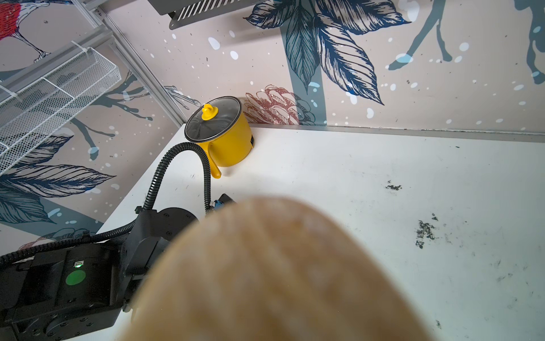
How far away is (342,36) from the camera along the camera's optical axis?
398 millimetres

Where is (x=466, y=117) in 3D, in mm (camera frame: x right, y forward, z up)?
(425, 416, 103)

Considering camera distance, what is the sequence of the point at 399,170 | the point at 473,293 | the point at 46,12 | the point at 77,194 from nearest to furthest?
the point at 473,293, the point at 399,170, the point at 46,12, the point at 77,194

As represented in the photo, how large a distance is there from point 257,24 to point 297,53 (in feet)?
0.368

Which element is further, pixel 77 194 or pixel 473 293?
pixel 77 194

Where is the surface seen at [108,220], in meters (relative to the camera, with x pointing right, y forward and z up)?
(-0.520, 0.610, -0.156)

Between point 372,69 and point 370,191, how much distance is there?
248 millimetres

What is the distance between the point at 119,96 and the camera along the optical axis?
26.05 inches

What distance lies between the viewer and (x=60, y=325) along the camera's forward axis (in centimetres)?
18.3

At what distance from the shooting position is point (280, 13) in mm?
411

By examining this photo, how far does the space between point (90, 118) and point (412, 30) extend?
2.873 ft

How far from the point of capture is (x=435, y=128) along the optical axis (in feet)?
1.497

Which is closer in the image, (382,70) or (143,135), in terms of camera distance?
(382,70)

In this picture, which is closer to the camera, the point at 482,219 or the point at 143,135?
the point at 482,219

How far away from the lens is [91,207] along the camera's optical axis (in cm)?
63.9

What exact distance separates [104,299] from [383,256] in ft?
1.305

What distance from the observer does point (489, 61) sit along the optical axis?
13.27 inches

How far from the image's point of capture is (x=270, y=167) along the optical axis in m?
0.527

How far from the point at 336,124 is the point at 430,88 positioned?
0.216 m

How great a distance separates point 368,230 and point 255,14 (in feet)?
1.611

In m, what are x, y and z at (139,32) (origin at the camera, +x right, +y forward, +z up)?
(-0.408, 0.590, 0.392)

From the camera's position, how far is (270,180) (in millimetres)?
501

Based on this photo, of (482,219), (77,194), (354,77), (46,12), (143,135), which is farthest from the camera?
(143,135)
